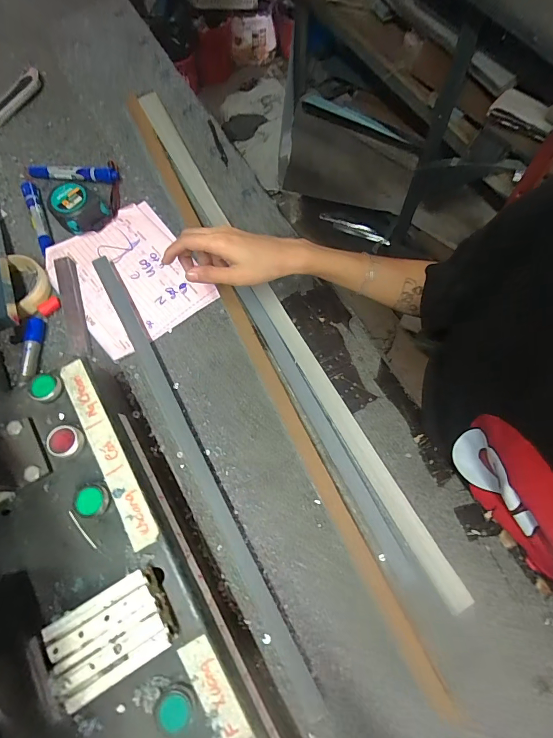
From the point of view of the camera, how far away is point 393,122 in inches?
40.46

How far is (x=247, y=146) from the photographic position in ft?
6.04

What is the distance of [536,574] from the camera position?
0.38m

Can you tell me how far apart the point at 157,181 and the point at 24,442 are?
405 millimetres

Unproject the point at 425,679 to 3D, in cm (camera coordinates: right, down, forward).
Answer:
(14.1, 29.2, 35.1)

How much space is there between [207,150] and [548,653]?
73.9 centimetres

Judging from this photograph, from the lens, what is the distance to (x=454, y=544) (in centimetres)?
39.1

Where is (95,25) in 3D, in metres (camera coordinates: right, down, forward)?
(-0.320, -0.605, 0.659)

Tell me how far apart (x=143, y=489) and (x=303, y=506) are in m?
0.17

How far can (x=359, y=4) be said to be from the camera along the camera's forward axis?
0.91 metres

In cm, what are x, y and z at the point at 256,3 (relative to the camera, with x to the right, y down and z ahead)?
(-8.6, -157.8, 161.2)

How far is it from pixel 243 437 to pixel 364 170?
1.01 meters

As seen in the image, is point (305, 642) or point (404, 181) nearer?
point (305, 642)

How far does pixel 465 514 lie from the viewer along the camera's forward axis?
0.40 m

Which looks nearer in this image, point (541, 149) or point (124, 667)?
point (124, 667)

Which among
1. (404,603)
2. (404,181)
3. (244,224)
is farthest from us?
(404,181)

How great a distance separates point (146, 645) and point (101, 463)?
0.15 m

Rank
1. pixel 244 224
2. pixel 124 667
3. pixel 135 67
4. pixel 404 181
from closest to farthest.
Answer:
pixel 124 667
pixel 244 224
pixel 135 67
pixel 404 181

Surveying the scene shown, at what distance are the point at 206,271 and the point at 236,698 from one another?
1.233 feet

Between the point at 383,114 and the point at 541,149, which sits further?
the point at 383,114

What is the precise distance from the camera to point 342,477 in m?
0.41

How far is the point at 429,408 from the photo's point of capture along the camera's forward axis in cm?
43.0

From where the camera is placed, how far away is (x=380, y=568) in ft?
1.26
